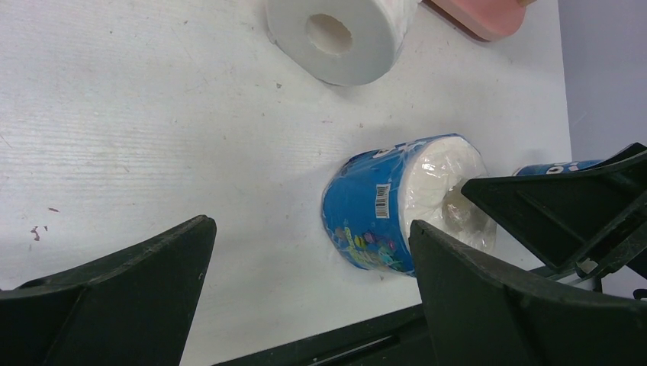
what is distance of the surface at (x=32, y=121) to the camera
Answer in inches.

7.9 inches

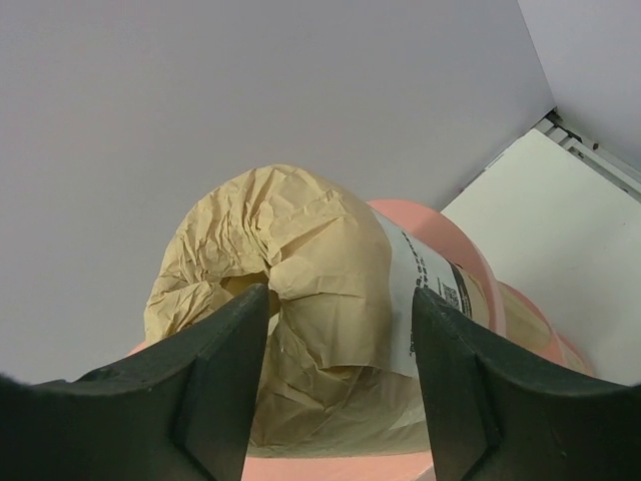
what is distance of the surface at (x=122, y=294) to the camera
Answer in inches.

21.9 inches

